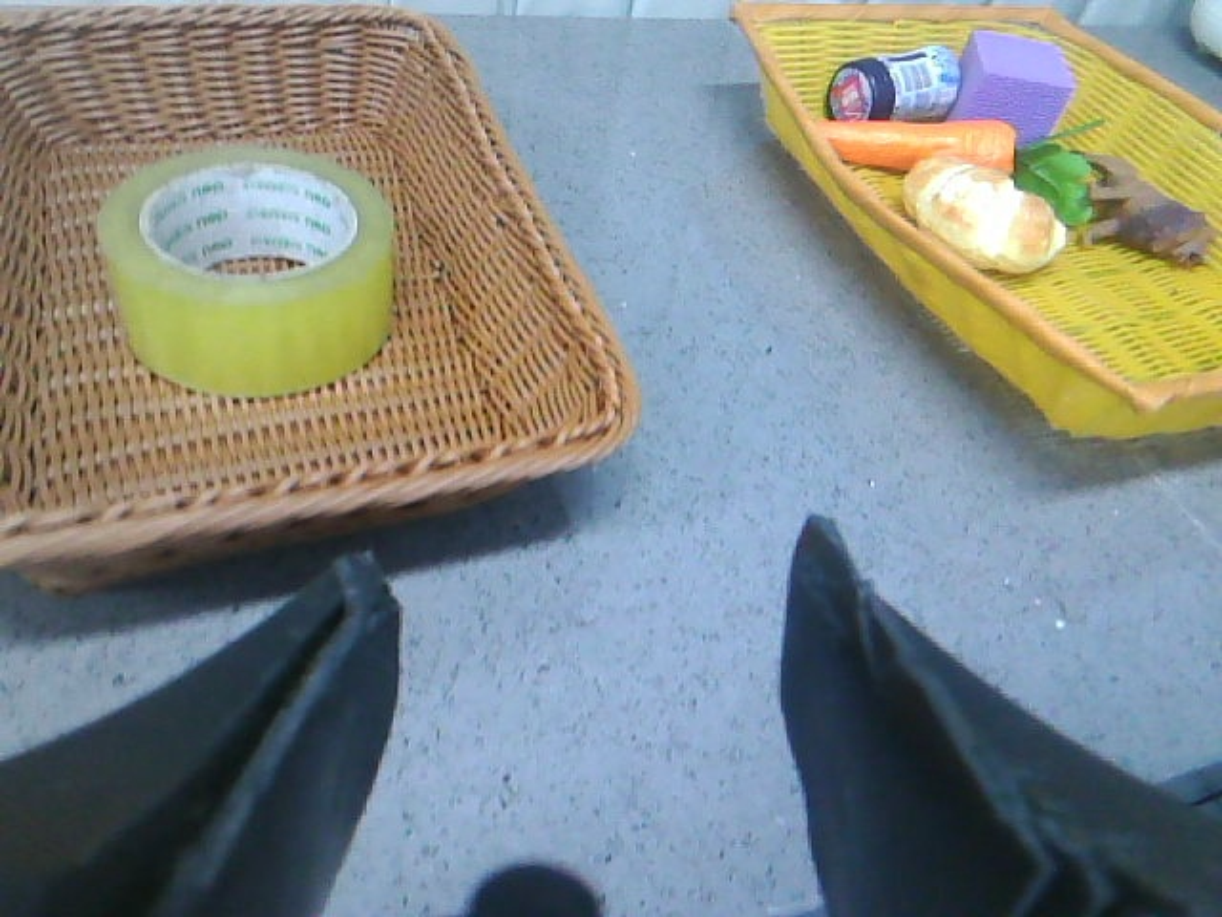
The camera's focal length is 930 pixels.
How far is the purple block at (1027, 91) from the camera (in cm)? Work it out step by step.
Actual size ≈ 6.9 cm
Edges: (960, 75), (1068, 102)
Size in the image = √((1068 − 960)² + (102 − 75)²) = 111 px
Distance from the camera = focal length × actual size ÷ size in the image = 930 × 6.9 ÷ 111 = 57.8 cm
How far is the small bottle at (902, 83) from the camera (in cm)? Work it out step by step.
Actual size ≈ 8.4 cm
Edges: (831, 83), (959, 83)
Size in the image = 959 − 831 = 128 px
Distance from the camera = focal length × actual size ÷ size in the image = 930 × 8.4 ÷ 128 = 61.0 cm
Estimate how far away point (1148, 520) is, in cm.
43.2
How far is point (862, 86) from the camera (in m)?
0.62
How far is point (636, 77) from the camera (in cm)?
67.1
